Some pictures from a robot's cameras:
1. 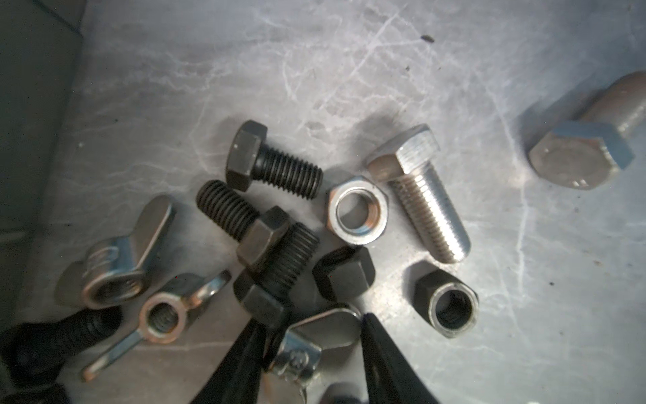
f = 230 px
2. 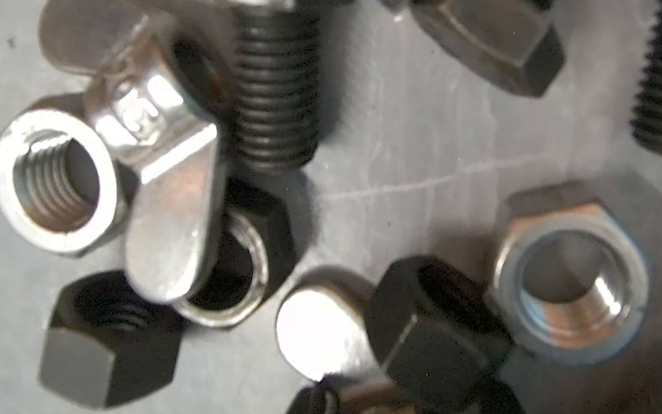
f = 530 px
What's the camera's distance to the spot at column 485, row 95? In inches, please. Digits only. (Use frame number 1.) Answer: 3.9
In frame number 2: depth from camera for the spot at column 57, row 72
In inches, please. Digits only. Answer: 4.2
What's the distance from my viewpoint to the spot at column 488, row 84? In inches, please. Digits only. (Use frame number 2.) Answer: 3.3
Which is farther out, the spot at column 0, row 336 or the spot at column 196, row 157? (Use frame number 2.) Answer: spot at column 0, row 336
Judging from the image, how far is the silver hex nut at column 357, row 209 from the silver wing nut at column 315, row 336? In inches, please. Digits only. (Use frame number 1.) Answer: 1.9
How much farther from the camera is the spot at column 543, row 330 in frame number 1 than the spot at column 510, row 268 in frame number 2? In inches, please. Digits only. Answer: 0.9
